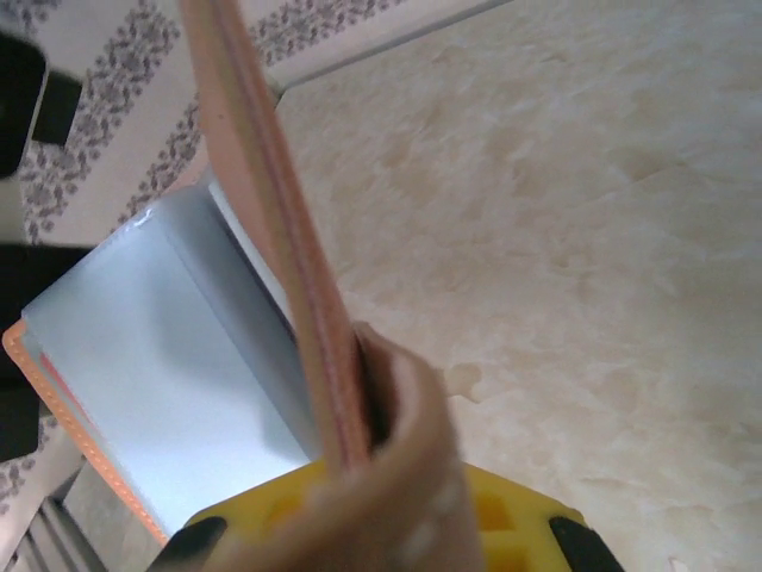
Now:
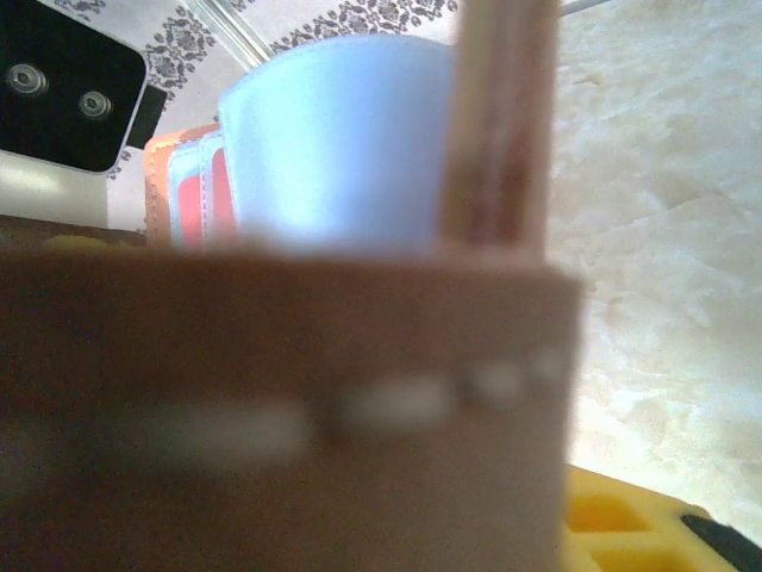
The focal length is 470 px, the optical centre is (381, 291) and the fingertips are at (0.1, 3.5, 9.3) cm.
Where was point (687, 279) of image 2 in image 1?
[654, 250]
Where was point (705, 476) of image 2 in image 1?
[675, 440]
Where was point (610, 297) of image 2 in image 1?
[580, 272]
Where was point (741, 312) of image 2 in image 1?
[705, 280]
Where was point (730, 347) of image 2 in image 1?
[696, 314]
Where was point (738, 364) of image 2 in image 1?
[704, 330]
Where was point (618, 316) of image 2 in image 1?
[589, 291]
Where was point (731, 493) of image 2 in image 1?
[699, 456]
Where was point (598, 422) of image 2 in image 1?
[573, 395]
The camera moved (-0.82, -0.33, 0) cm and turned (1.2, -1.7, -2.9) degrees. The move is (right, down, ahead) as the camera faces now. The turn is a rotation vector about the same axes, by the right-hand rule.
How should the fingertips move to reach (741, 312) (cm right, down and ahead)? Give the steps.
Same point in image 1: (705, 280)
Lens distortion: small
With the camera's turn undone = (705, 280) rotated by (-1.2, 1.7, 2.9) degrees = (726, 307)
Disparity in x = 726 - 741 = -15 px
Pixels from centre = 726 - 381 = 345 px
Depth = (focal length * move right - pixels from centre * move ahead) / disparity = (470 * (-0.82) - 345 * 0) / (-15) = (-385.4 - 0) / (-15) = -385.4 / (-15) = 25.7 cm
Right of the camera ~ 20.0 cm
Down from the camera ~ 1.2 cm
From the fingertips = (right, down, depth) - fingertips = (20.0, 1.2, 25.7) - (0.1, 3.5, 9.3) = (19.9, -2.3, 16.4) cm
Would the fingertips close on that exact spot? no
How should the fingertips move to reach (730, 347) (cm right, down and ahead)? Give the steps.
Same point in image 1: (696, 314)
Lens distortion: small
With the camera's turn undone = (696, 314) rotated by (-1.2, 1.7, 2.9) degrees = (715, 341)
Disparity in x = 715 - 730 = -15 px
Pixels from centre = 715 - 381 = 334 px
Depth = (focal length * move right - pixels from centre * move ahead) / disparity = (470 * (-0.82) - 334 * 0) / (-15) = (-385.4 - 0) / (-15) = -385.4 / (-15) = 25.7 cm
Right of the camera ~ 19.4 cm
Down from the camera ~ 3.1 cm
From the fingertips = (right, down, depth) - fingertips = (19.4, 3.1, 25.7) - (0.1, 3.5, 9.3) = (19.3, -0.4, 16.4) cm
Would the fingertips close on that exact spot? no
